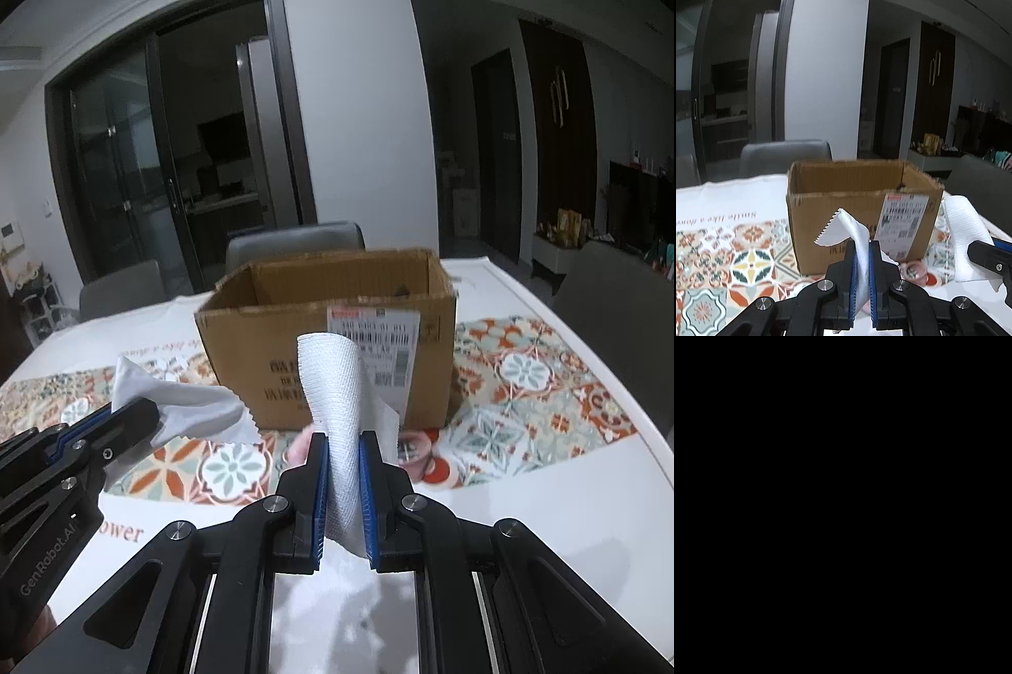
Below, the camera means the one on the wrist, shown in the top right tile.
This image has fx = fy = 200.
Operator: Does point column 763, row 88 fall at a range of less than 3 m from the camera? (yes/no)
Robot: Yes
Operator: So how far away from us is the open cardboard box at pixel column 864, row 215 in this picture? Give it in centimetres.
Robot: Approx. 26.9 cm
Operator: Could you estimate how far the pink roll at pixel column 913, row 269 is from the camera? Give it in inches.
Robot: Approx. 12.0 in
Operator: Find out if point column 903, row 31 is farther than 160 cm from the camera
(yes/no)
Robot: Yes
